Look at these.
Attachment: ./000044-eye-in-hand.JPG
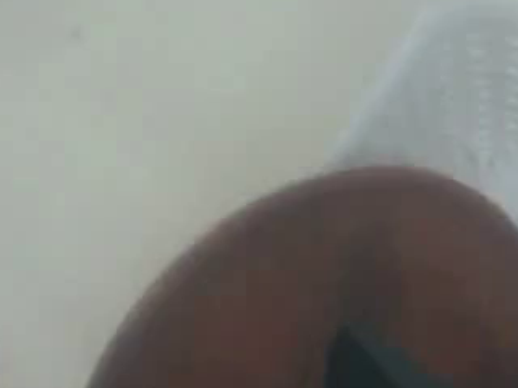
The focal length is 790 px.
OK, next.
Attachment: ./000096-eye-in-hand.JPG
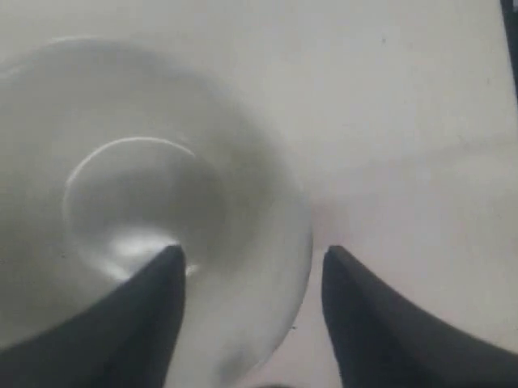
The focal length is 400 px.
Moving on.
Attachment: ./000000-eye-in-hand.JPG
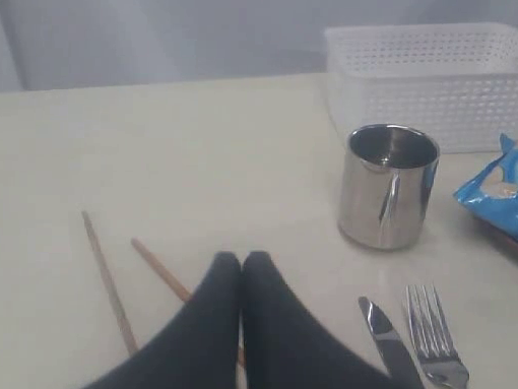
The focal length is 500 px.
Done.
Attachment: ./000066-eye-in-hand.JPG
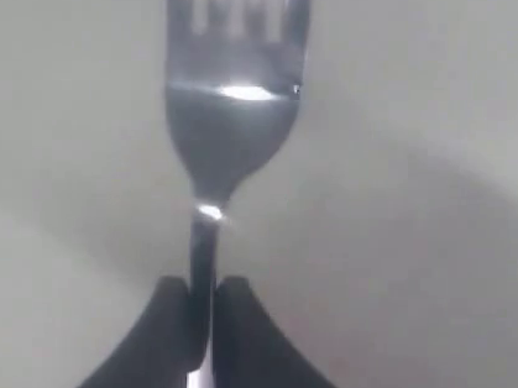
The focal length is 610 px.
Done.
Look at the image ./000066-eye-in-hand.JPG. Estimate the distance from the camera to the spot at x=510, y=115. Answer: About 169 mm.
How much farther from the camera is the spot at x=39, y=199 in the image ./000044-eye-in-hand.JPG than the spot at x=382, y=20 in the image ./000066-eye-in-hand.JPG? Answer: 158 mm.
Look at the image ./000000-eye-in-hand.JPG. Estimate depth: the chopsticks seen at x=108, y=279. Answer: About 371 mm.
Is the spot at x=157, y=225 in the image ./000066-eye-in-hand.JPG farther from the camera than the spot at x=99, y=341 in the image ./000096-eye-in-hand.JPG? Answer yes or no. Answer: Yes.
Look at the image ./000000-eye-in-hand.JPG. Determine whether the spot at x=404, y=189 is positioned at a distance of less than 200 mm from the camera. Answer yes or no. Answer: No.
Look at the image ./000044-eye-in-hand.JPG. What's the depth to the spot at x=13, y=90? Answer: About 354 mm.
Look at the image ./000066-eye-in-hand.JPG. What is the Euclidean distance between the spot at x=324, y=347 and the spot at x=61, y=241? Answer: About 97 mm.
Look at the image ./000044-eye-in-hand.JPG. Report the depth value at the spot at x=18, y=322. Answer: About 316 mm.
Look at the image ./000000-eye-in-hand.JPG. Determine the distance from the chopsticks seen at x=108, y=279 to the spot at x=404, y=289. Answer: About 215 mm.
